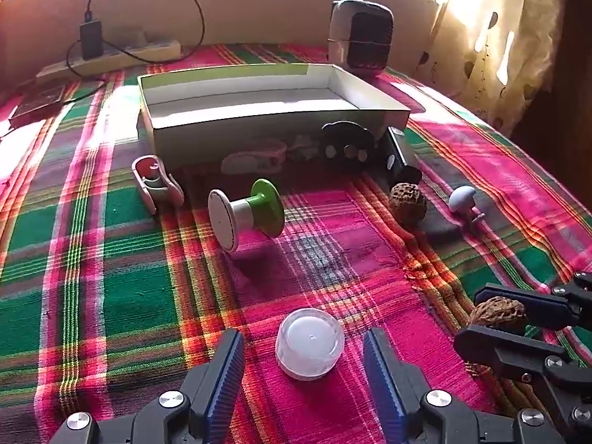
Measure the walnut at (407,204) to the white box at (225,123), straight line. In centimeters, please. 13.5
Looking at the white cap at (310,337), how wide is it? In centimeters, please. 2.6
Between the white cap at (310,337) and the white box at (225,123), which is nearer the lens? white cap
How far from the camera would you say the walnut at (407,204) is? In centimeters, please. 20.0
